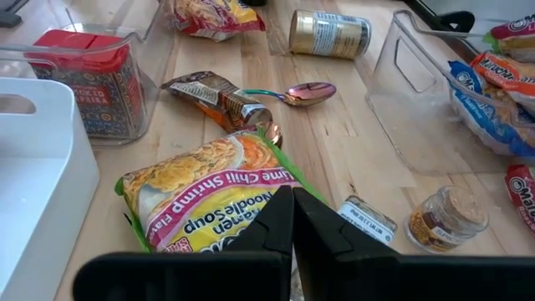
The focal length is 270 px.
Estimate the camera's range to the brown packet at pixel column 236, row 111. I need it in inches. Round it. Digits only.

11

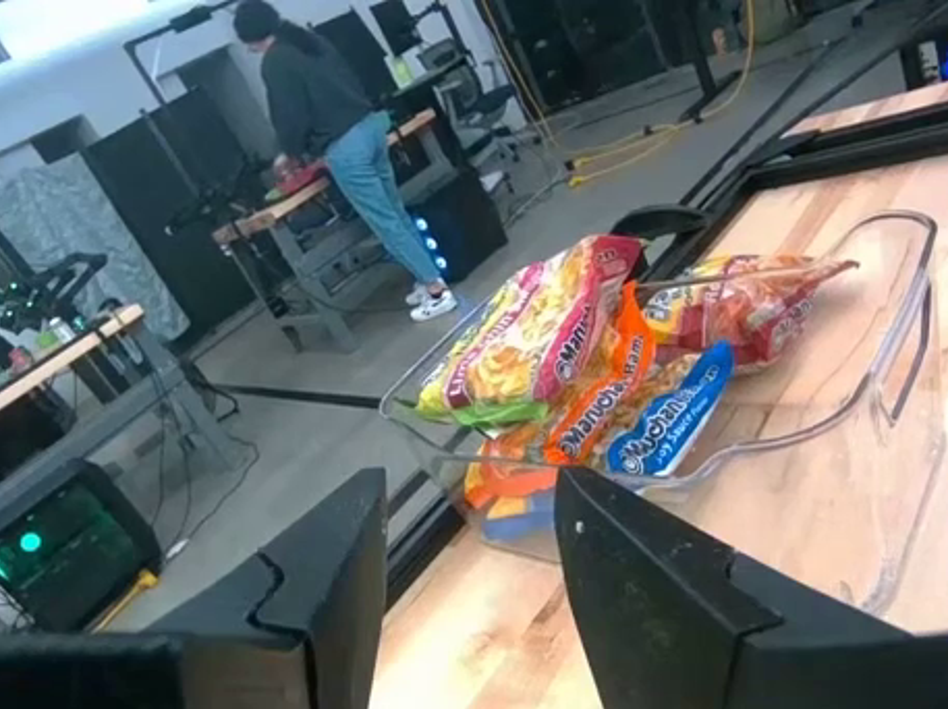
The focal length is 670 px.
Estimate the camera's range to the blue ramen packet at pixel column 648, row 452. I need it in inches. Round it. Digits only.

14

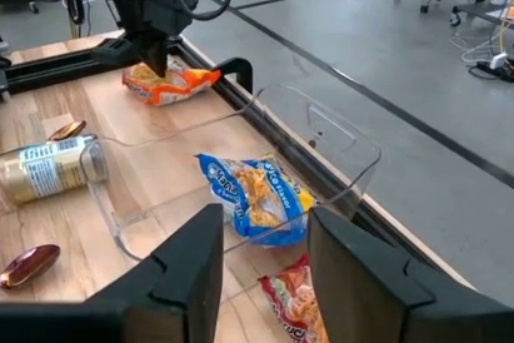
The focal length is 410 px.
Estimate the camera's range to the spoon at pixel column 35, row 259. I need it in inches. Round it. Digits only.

15

